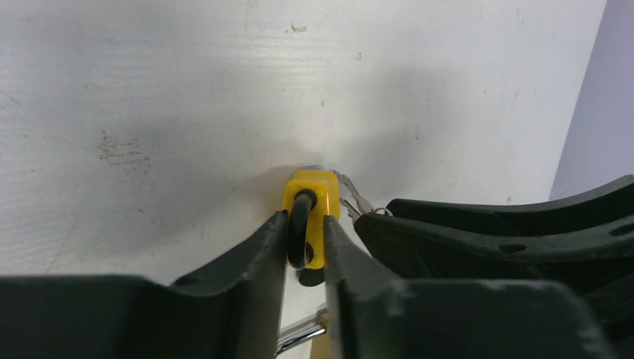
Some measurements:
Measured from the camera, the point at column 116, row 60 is 12.0 cm away.
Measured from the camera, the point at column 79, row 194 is 12.5 cm away.
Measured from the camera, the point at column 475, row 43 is 26.9 cm away.
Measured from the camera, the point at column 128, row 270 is 14.5 cm away.
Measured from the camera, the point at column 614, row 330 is 9.9 cm away.
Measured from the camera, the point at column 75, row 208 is 12.5 cm away.
